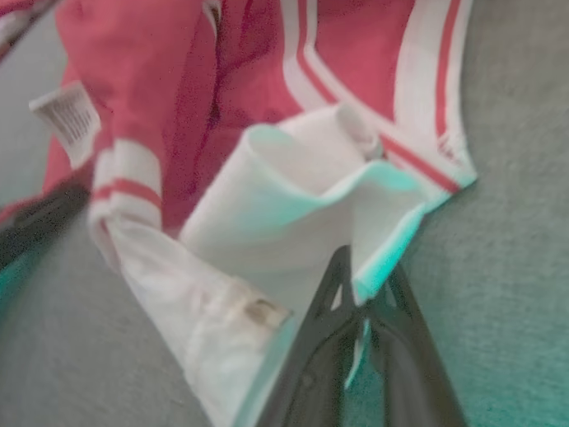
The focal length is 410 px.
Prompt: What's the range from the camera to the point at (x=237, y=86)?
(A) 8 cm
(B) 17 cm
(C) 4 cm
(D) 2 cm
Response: B

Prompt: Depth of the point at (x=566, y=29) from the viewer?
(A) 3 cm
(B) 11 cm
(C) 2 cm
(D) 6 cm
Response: B

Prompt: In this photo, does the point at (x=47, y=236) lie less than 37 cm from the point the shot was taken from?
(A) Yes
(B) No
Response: A

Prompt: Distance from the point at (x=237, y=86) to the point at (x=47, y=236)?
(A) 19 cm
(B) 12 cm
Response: B

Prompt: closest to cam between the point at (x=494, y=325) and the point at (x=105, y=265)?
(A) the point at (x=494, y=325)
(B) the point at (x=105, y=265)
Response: A

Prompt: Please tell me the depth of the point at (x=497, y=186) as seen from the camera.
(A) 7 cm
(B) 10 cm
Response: B

